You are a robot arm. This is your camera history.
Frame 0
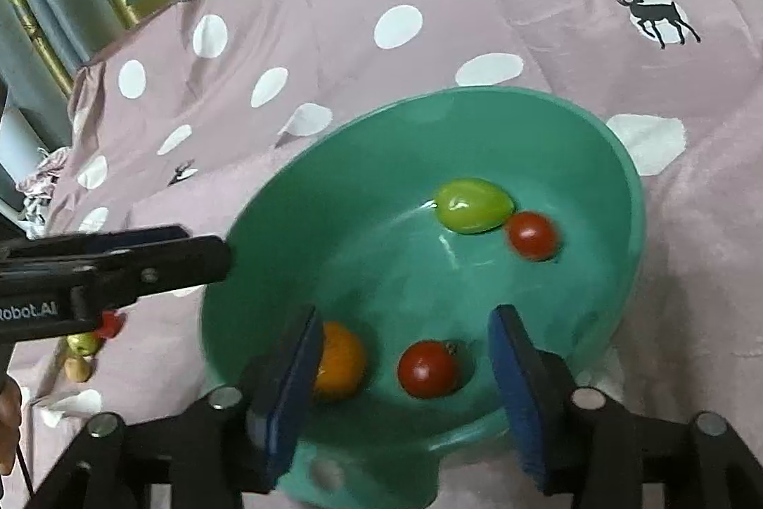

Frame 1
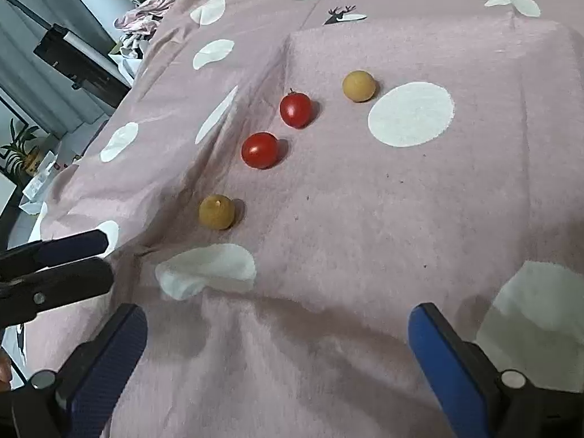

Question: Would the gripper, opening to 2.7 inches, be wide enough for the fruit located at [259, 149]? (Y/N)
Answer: Y

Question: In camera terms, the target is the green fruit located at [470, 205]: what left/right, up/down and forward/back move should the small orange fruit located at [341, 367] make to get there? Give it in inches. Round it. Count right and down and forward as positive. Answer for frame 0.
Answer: 3, -3, 2

